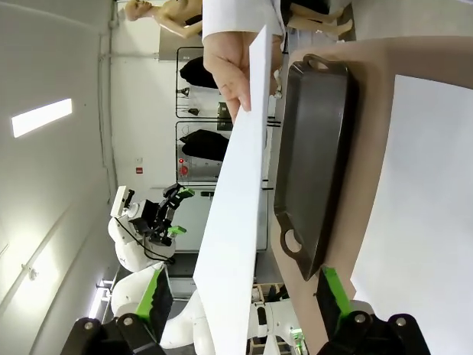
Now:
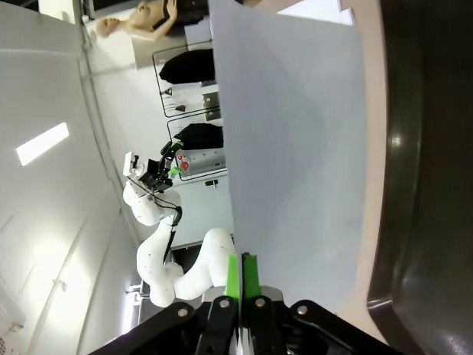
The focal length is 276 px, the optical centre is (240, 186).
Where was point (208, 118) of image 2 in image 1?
[219, 128]
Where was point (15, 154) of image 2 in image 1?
[10, 123]
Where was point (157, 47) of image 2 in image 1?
[184, 42]
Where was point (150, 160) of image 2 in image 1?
[147, 201]
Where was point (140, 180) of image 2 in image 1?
[130, 222]
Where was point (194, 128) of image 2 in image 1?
[202, 135]
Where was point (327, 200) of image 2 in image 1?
out of view
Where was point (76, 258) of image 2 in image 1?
[49, 248]
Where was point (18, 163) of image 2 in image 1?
[11, 134]
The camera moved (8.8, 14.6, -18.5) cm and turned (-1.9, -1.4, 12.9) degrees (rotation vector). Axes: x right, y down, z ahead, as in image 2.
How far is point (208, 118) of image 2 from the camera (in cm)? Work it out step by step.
Same point in image 1: (219, 128)
Lens distortion: small
Corrected for the turn = (219, 128) rotated by (1.9, 1.4, -12.9) degrees = (212, 124)
Disparity in y = 124 − 118 = 6 px, too small to triangulate
Estimated depth ≈ 411.6 cm
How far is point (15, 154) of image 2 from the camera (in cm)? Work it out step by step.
Same point in image 1: (10, 123)
Lens distortion: too large to triangulate
Estimated depth ≈ 181.6 cm
